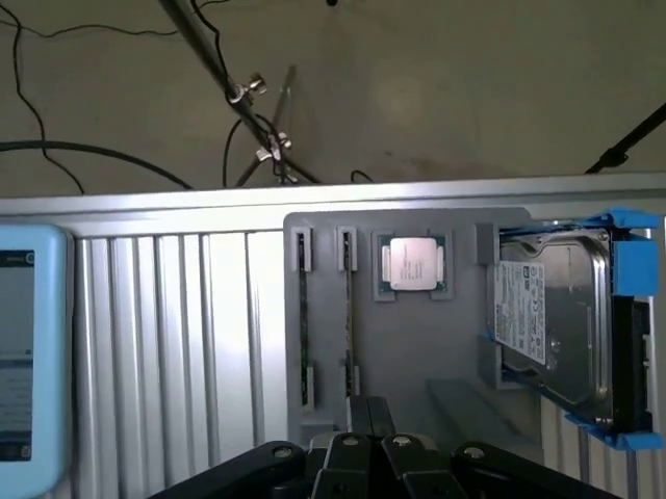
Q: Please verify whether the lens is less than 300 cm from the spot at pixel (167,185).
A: yes
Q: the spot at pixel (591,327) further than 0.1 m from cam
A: yes
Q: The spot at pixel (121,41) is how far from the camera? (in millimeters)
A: 1221 mm
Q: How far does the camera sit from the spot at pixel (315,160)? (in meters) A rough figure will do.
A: 1.22 m
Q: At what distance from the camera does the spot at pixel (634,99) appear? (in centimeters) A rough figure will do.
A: 123 cm
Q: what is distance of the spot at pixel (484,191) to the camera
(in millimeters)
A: 351 mm
